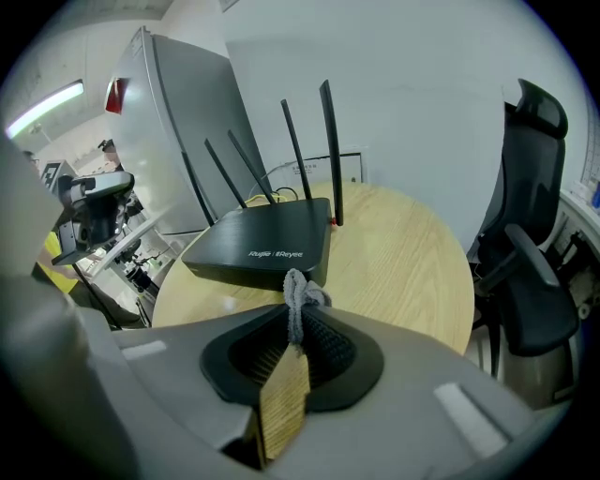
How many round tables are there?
One
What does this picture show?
A fisheye view from a gripper facing a black router with upright antennas on a round wooden table, with a black office chair to the right and a tall grey cabinet-like unit behind.
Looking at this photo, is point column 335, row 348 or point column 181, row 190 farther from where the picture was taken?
Point column 181, row 190.
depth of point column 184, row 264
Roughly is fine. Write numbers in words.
Twenty-six centimetres.
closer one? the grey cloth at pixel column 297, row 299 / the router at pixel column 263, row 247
The grey cloth.
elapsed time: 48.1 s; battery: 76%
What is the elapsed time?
48.1 s
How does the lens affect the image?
Fisheye distortion with dark corners
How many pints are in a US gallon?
8 pints
